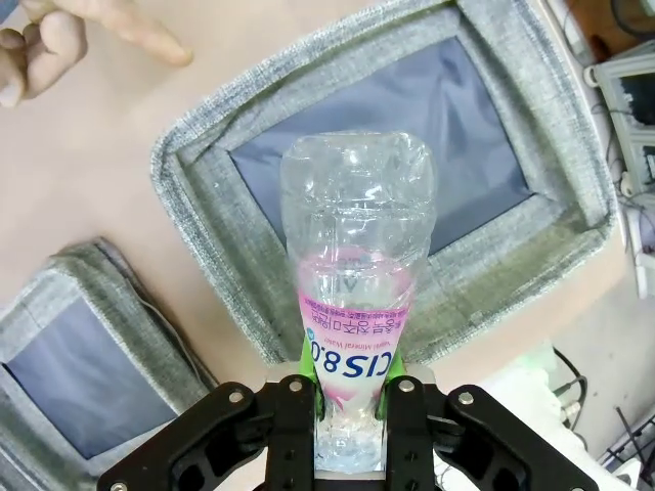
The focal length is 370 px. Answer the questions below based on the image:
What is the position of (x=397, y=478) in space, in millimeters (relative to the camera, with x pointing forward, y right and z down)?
(72, 15, 51)

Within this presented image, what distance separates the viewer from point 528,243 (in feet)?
0.963

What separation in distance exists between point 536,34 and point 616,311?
1.723 metres

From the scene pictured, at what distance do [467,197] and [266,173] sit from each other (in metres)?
0.166

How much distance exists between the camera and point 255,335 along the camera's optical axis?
23.8 centimetres

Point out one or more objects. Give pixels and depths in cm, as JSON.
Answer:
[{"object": "bottle", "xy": [348, 244], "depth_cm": 10.3}]

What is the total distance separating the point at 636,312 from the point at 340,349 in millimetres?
1998

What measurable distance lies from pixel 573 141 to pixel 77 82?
410 millimetres

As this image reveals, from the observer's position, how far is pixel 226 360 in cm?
32.5

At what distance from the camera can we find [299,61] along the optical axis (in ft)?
0.678

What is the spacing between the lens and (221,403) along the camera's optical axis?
0.315ft

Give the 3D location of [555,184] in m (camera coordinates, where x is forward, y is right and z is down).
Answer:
(0.279, 0.193, -0.058)

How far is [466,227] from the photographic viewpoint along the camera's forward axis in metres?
0.306

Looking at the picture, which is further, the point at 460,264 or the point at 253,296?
the point at 460,264

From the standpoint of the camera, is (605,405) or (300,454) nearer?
(300,454)

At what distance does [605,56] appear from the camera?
1.076 meters

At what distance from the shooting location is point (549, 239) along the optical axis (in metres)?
0.278

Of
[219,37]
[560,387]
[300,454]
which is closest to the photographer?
[300,454]
